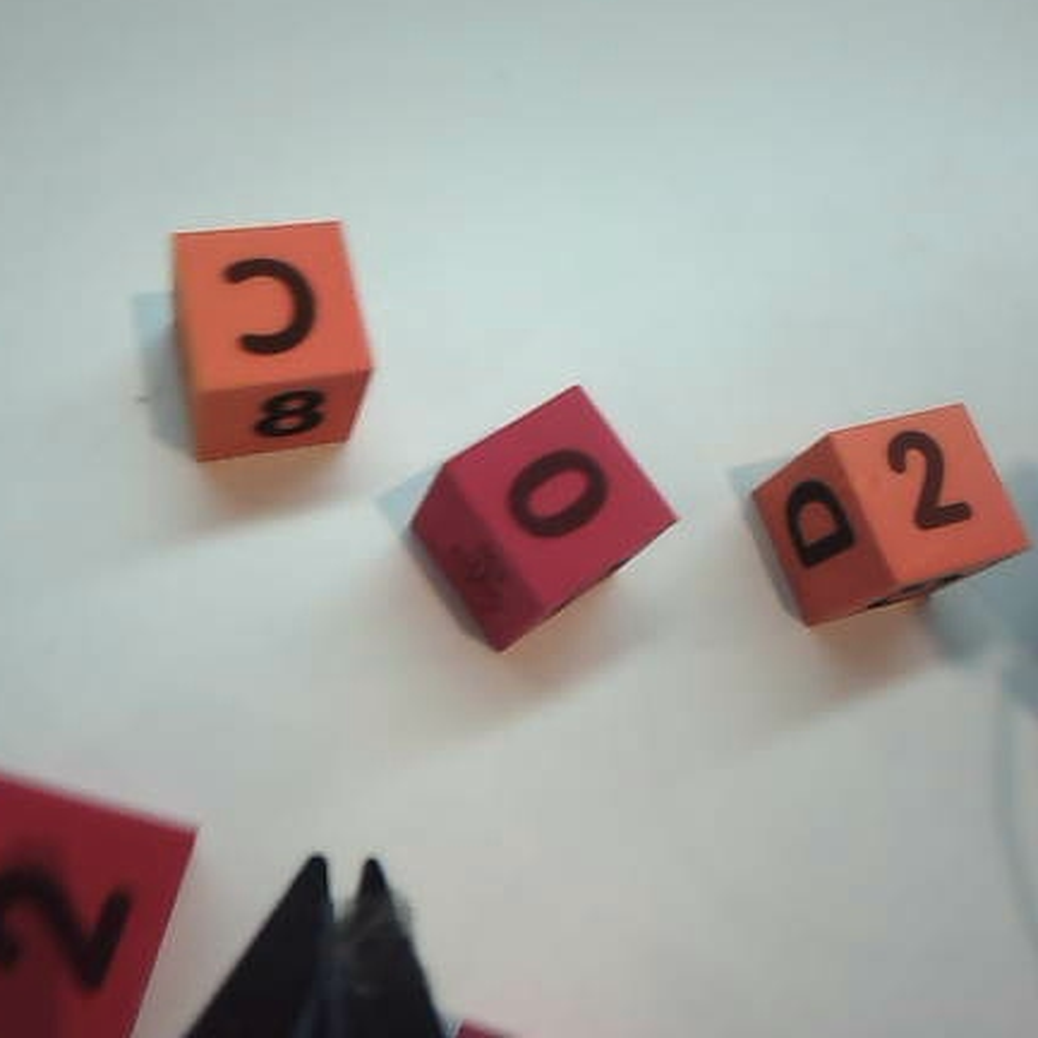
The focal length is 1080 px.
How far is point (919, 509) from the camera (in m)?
0.330
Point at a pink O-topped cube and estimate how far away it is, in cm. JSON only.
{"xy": [535, 511], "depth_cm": 30.3}
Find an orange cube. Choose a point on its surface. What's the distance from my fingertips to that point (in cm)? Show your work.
Where the fingertips would meet: pixel (341, 901), depth: about 9.5 cm
Orange cube: pixel (269, 320), depth: about 30.8 cm
Ahead = object depth - fingertip depth = 30.8 - 9.5 = 21.3 cm
Right of the fingertips: about -4.1 cm
Down from the fingertips: about -7.9 cm
Total distance = sqrt(ahead^2 + right^2 + down^2) = sqrt(21.3^2 + (-4.1)^2 + (-7.9)^2) = 23.1 cm
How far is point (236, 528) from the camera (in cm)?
33.5
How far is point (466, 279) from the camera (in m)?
0.389
